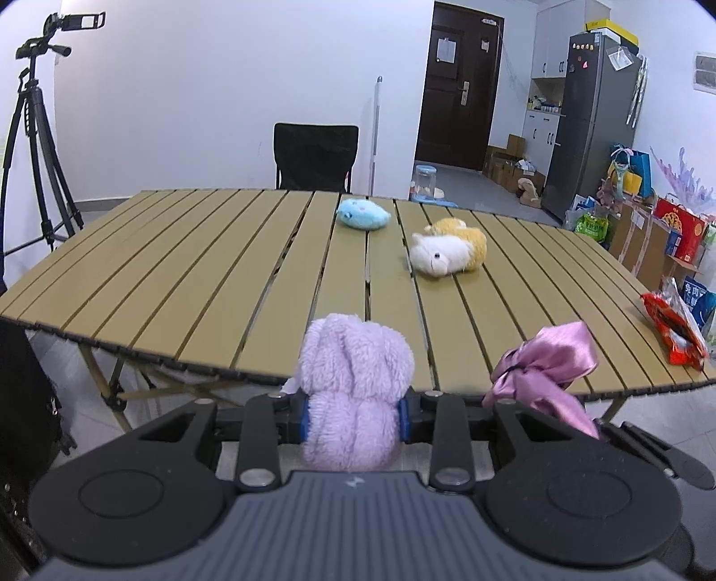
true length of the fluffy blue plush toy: 0.087 m
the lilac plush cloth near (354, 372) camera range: 0.116 m
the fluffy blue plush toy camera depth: 0.538 m
